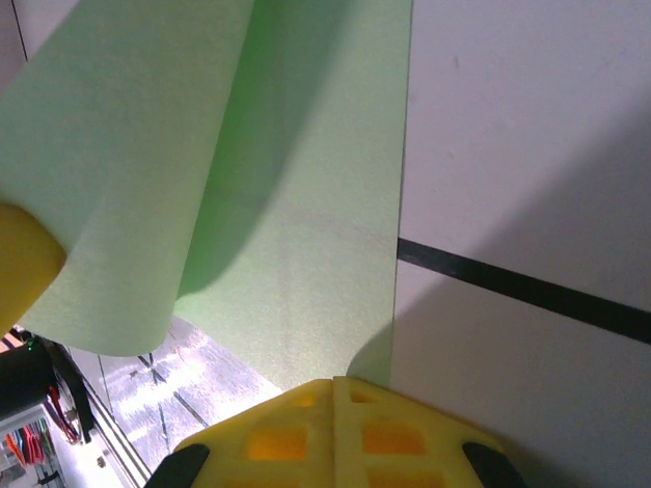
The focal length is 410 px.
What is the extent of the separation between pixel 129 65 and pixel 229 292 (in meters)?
0.07

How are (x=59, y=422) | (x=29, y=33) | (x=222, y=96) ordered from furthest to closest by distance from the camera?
(x=59, y=422) > (x=29, y=33) > (x=222, y=96)

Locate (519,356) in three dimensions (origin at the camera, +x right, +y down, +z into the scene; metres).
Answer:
(0.029, 0.017, 0.061)

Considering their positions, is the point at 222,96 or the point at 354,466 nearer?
the point at 354,466

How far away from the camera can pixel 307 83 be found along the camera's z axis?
0.08 metres

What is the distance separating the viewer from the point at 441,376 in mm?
72

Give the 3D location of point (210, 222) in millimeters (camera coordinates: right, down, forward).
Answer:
(-32, -6, 115)

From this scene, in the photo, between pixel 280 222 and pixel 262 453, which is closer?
pixel 262 453

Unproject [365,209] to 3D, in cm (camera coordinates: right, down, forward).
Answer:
(0.7, -0.6, 7.4)

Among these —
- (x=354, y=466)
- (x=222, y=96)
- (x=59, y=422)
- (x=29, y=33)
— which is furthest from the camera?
(x=59, y=422)

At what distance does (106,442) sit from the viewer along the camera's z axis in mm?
345

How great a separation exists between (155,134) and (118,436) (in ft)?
0.99

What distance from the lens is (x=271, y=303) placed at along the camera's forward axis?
0.343ft

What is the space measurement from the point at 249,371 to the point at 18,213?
7.4cm

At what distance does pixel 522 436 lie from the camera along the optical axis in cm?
6.3

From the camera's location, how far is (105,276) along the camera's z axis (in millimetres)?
89

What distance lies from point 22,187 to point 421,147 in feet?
0.22

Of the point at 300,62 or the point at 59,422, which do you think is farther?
the point at 59,422

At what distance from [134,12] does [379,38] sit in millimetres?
37

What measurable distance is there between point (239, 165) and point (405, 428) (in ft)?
0.22

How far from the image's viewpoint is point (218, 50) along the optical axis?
0.236 feet

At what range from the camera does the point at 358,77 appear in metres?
0.07

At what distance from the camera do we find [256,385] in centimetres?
12.2
